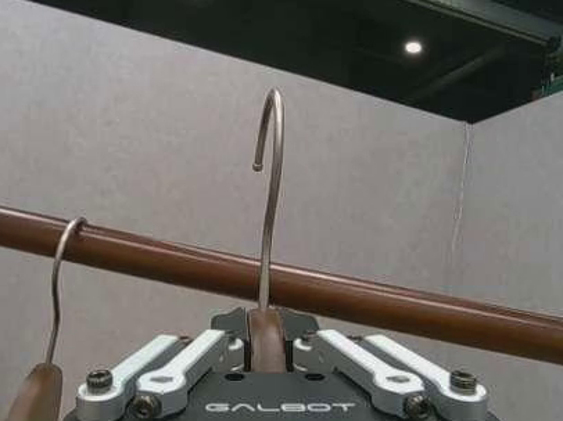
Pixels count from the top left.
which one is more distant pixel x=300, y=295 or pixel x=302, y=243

My answer is pixel x=302, y=243.

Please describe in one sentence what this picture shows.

A robotic gripper holds a brown clothes hanger with a metal hook near a brown rail, on which another hanger is already hanging, with grey walls behind.

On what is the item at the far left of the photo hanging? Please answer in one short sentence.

It is hanging on the brown rail.

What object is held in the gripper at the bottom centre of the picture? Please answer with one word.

Hanger

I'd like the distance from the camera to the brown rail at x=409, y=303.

About 0.28 m from the camera.

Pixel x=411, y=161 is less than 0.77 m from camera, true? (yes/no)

no

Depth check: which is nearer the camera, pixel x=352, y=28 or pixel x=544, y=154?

Should be pixel x=544, y=154.

